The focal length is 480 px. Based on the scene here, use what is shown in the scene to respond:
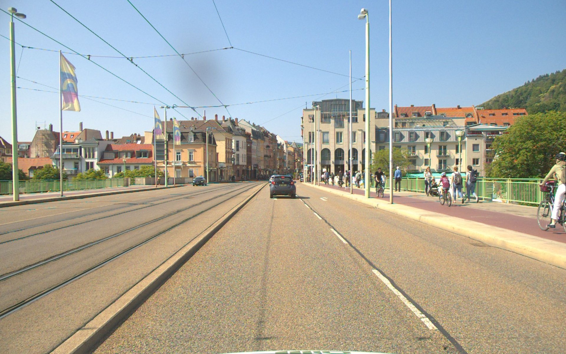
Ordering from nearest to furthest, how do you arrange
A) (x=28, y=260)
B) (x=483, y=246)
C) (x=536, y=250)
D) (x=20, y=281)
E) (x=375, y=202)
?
(x=20, y=281)
(x=28, y=260)
(x=536, y=250)
(x=483, y=246)
(x=375, y=202)

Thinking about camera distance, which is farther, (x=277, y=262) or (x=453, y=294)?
(x=277, y=262)

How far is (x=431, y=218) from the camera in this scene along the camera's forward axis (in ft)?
49.8

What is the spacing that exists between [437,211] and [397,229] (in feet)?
13.8

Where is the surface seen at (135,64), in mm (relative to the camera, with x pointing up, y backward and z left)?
(3607, -16435, 5269)

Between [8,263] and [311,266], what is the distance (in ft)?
16.3

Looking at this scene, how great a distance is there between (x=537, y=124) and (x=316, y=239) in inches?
2302

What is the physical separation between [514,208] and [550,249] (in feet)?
31.7

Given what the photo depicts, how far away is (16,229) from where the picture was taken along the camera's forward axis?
512 inches

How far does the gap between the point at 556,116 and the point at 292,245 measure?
207 feet

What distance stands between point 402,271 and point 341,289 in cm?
171

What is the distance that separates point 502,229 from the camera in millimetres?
11633

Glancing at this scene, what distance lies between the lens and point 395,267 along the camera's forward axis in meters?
7.87

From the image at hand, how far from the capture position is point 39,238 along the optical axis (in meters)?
11.2

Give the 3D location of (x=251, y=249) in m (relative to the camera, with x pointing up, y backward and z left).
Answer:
(-1.48, -9.85, 0.74)

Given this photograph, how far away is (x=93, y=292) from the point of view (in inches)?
227

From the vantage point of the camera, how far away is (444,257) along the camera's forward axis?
29.1 feet

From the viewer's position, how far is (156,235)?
1141 centimetres

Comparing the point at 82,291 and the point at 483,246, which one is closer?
the point at 82,291

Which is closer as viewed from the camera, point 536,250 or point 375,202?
point 536,250

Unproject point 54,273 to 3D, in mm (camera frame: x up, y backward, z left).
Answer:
(-1399, -7060, 3464)

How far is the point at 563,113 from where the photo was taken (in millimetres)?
63856

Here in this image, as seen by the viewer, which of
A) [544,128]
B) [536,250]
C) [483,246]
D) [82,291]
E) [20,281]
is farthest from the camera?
[544,128]
